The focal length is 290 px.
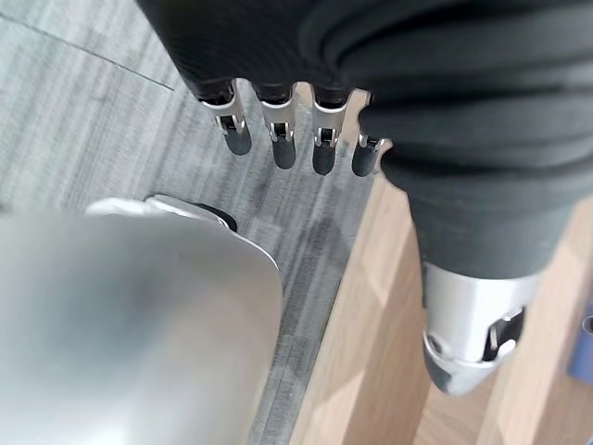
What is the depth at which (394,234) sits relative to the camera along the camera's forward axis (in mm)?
712

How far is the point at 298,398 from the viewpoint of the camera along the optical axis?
729mm

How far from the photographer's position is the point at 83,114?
0.546 m

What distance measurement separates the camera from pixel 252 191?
658mm

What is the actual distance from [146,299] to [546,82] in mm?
141

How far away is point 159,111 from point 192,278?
57.1 cm

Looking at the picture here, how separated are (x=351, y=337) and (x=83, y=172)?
0.654 m

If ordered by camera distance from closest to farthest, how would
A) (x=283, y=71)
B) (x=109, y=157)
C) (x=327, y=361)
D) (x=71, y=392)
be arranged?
(x=283, y=71) → (x=71, y=392) → (x=109, y=157) → (x=327, y=361)

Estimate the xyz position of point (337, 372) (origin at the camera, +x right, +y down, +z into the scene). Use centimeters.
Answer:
(8.3, 31.4, 68.6)

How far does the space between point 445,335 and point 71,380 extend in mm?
124

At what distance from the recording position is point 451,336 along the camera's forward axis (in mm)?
69

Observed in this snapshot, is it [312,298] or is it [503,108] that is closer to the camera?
[503,108]

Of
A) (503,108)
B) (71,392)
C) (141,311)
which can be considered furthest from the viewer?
(141,311)

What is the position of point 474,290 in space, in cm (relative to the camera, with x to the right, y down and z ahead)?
(3.5, 1.1, 6.0)

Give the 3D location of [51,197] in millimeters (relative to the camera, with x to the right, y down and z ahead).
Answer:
(-460, -76, 537)

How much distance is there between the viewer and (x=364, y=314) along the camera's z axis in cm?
70.0

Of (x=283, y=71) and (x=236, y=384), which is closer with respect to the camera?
(x=283, y=71)

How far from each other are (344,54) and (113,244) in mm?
126

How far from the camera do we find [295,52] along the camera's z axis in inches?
2.52

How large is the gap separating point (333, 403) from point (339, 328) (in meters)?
0.176

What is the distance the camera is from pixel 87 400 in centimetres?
10.3

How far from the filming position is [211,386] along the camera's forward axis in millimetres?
131

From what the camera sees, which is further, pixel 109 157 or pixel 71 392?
pixel 109 157
